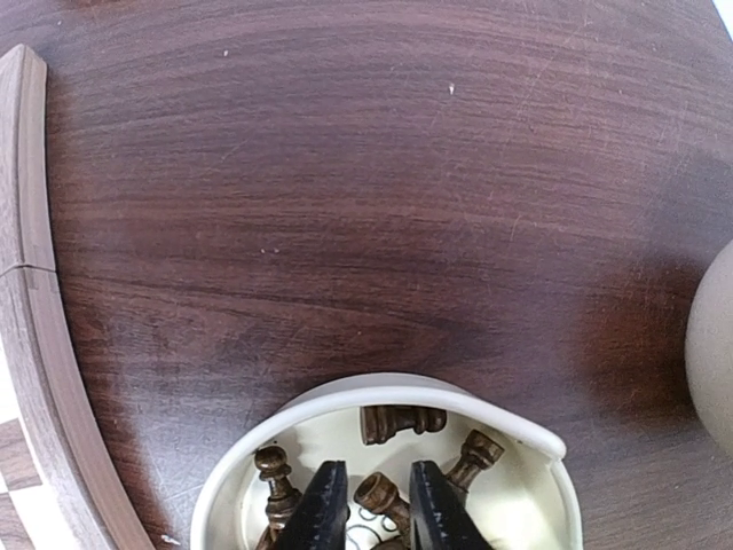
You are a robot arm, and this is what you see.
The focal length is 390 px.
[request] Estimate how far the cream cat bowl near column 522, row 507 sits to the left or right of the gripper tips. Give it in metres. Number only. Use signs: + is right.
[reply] 0.051
